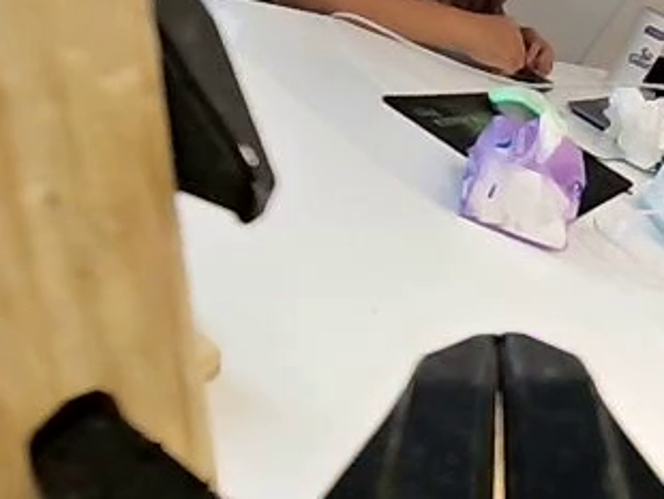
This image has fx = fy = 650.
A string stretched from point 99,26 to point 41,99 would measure 0.01 m.
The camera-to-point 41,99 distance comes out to 0.07 m.
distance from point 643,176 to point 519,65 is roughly 0.25 m
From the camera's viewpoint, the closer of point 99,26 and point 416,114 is point 99,26.
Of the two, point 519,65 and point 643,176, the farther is point 519,65.
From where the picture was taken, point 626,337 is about 0.37 m away.
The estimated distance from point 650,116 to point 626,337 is 0.42 m.
